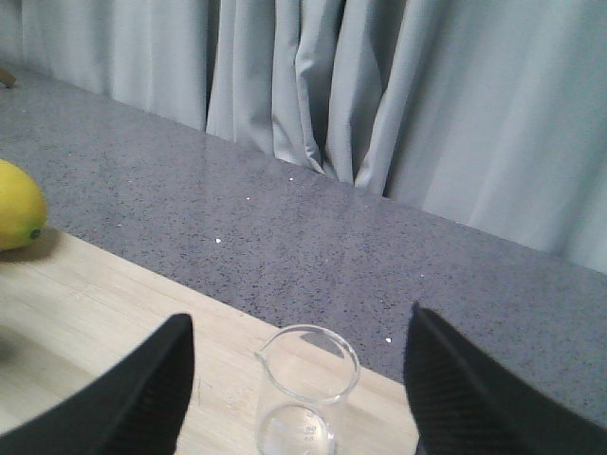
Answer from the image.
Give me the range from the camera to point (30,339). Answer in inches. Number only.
11.2

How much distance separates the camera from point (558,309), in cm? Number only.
44.4

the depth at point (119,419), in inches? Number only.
2.7

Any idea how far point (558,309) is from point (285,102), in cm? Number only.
39.9

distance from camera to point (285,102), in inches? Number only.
24.3

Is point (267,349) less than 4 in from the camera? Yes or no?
No

